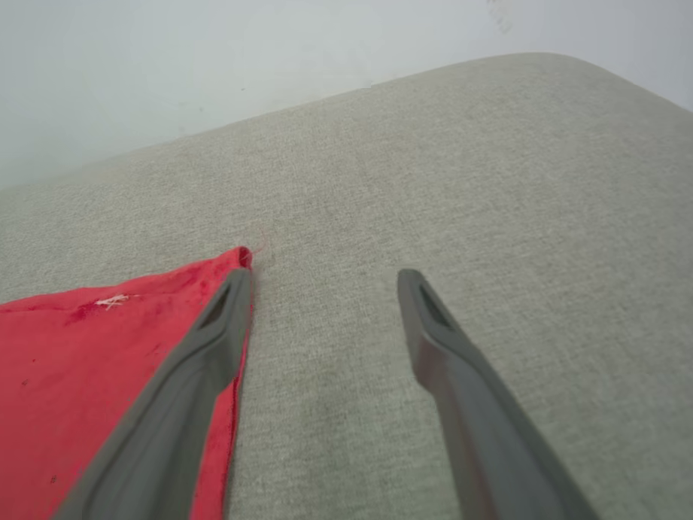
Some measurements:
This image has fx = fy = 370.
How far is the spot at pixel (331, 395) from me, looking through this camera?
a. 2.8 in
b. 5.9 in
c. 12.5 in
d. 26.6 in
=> b
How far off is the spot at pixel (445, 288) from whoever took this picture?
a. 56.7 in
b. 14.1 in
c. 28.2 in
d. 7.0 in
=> d
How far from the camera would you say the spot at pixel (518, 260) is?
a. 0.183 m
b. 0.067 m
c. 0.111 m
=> a
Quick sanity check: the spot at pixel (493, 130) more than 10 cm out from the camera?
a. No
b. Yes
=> b
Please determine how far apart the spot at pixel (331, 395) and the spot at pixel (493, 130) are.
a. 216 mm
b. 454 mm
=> a
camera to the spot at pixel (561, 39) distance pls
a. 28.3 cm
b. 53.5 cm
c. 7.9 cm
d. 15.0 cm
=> b
